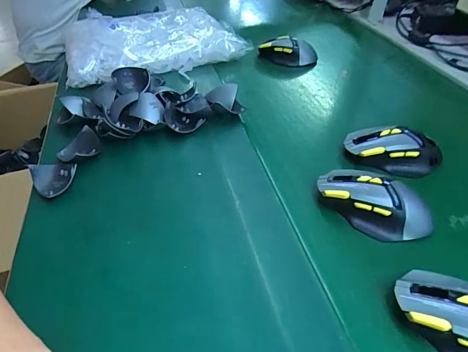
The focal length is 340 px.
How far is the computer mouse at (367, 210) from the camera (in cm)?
36.9
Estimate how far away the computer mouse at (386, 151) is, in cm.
42.9
